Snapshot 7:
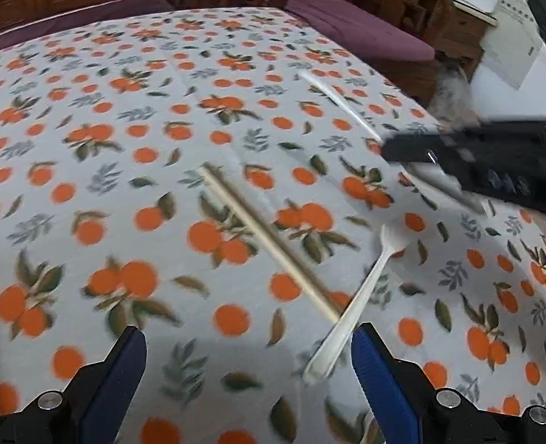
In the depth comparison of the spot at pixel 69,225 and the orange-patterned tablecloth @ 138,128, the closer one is the spot at pixel 69,225.
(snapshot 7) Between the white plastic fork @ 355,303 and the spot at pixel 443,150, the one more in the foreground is the spot at pixel 443,150.
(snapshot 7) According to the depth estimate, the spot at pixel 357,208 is 278 millimetres from the camera.
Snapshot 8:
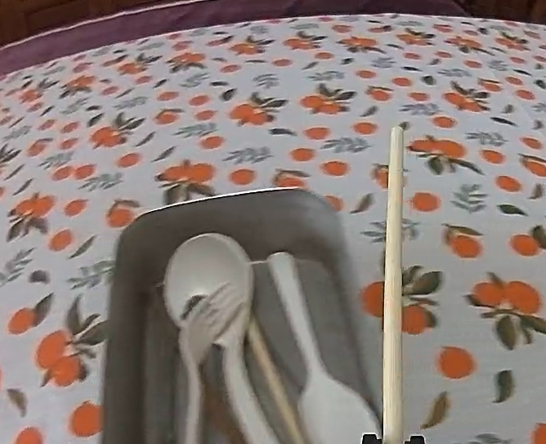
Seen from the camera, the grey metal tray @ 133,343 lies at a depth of 259 millimetres.
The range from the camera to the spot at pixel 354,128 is 434 millimetres.
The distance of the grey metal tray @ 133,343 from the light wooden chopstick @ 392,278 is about 162 millimetres.
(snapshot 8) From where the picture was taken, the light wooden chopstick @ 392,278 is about 153 millimetres away.
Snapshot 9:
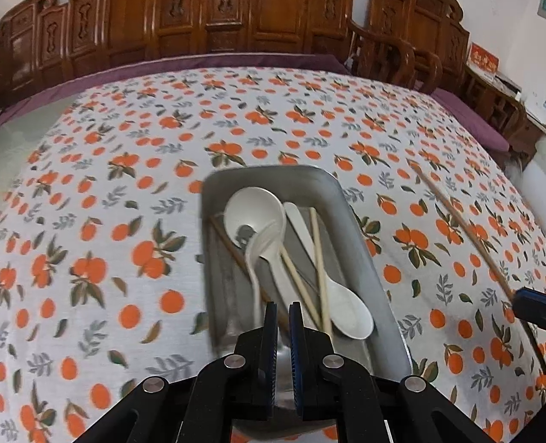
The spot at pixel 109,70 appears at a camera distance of 891 millimetres.
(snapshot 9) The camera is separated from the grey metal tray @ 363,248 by 196 millimetres.
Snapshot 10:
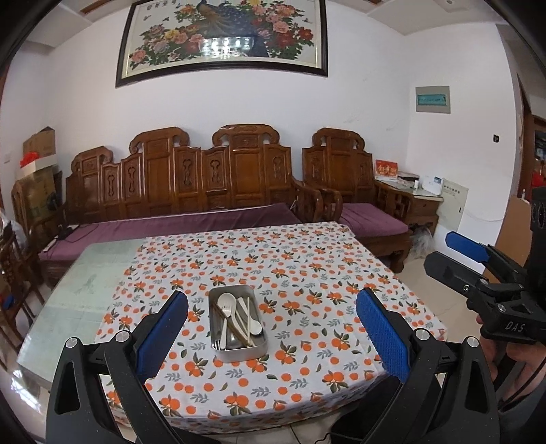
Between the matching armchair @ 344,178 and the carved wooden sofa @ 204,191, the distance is 1178 millimetres.
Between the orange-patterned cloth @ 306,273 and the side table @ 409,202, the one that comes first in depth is the orange-patterned cloth.
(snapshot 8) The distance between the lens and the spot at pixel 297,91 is 495 millimetres.
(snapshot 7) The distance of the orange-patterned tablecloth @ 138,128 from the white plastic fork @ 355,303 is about 240 millimetres.
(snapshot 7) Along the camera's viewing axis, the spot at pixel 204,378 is 172 millimetres out.
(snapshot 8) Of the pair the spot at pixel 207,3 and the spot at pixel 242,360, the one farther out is the spot at pixel 207,3.
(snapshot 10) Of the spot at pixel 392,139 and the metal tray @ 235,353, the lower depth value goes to the metal tray @ 235,353.
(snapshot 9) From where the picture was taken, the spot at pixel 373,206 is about 296 millimetres away.
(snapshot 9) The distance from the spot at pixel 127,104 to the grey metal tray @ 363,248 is 492 millimetres.
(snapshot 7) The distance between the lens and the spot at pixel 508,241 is 297 millimetres.
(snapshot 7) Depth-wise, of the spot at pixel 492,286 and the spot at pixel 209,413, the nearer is the spot at pixel 209,413.
